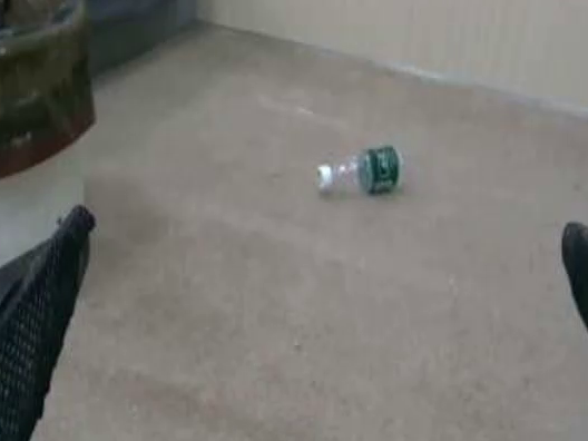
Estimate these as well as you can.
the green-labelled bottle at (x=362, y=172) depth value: 0.976 m
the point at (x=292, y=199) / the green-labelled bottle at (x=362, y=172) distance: 0.133 m
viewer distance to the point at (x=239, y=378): 0.623 m
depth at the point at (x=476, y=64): 1.497 m
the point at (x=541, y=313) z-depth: 0.762 m
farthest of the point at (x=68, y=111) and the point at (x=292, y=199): The point at (x=292, y=199)
